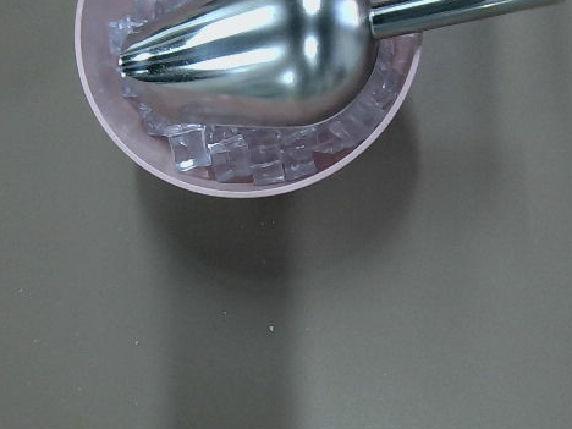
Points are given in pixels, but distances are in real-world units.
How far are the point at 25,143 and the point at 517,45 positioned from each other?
36.6cm

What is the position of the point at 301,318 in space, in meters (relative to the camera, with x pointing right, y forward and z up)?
(0.011, 0.393, -0.073)

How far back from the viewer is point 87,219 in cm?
42.2

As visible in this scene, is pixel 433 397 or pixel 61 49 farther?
pixel 61 49

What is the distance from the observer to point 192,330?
40.2 cm

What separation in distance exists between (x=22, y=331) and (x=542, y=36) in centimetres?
42.7

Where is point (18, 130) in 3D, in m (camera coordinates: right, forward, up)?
(-0.202, 0.436, 0.064)

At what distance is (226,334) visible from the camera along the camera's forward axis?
399 millimetres

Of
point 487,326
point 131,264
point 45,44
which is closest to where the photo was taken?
point 487,326

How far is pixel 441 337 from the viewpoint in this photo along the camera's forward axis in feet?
1.242

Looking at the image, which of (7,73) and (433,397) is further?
(7,73)

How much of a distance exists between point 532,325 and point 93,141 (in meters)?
0.338

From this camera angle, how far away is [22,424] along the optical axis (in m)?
0.412

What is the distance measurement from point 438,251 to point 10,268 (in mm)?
312

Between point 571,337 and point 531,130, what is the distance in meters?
0.143

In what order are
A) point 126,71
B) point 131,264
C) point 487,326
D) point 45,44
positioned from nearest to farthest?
point 126,71, point 487,326, point 131,264, point 45,44

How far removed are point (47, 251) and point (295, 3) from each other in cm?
26.0

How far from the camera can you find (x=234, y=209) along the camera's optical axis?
0.407 meters

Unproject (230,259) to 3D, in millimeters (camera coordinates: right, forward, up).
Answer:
(-40, 404, -32)

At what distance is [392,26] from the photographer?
0.961 feet

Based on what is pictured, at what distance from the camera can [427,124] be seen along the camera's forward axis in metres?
0.394

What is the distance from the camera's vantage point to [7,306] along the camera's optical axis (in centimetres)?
42.3
